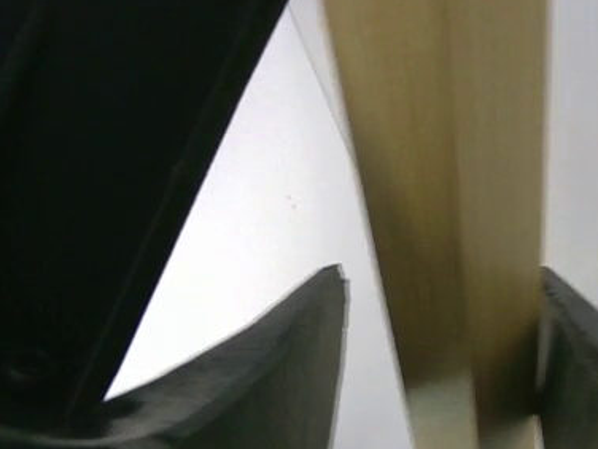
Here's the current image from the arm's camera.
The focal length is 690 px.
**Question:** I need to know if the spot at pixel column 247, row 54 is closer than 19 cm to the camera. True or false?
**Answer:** True.

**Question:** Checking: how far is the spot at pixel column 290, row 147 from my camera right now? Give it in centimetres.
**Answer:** 70.4 cm.

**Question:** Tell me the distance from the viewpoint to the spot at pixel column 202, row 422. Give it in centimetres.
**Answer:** 7.0 cm.

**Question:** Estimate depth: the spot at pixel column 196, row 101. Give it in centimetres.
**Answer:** 8.4 cm.

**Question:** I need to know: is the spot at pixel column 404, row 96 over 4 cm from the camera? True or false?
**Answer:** True.

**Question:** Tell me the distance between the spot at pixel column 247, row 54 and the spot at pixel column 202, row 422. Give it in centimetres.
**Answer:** 4.2 cm.

